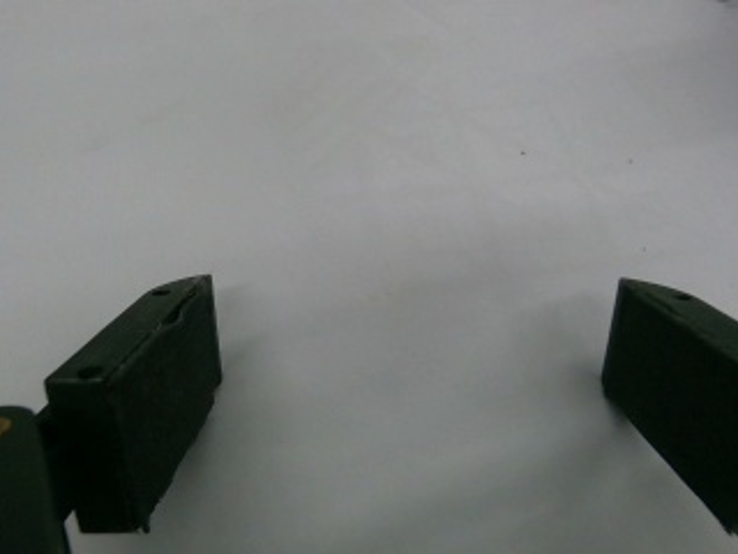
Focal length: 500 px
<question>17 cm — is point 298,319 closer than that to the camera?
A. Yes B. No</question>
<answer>A</answer>
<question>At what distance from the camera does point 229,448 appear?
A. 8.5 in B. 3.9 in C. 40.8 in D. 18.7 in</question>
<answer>B</answer>
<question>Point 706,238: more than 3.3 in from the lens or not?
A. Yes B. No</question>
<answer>A</answer>
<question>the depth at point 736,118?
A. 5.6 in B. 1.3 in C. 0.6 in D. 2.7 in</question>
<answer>A</answer>
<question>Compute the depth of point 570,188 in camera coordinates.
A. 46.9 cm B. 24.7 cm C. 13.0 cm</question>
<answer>C</answer>
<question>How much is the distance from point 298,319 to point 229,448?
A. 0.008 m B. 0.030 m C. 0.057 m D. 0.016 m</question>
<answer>B</answer>
